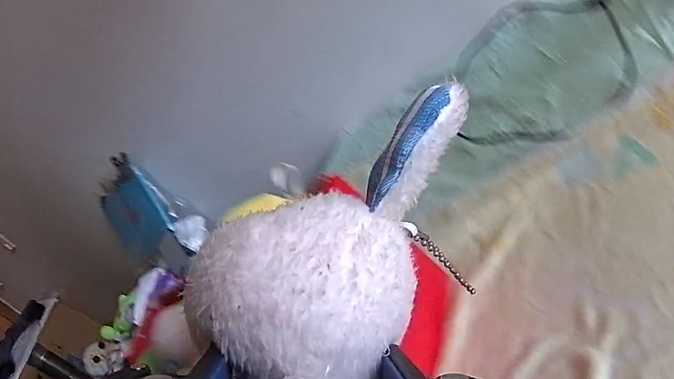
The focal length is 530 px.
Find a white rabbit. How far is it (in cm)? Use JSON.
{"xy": [302, 293], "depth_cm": 12.0}
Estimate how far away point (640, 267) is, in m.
0.253
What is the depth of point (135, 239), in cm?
120.0
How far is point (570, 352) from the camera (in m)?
0.261
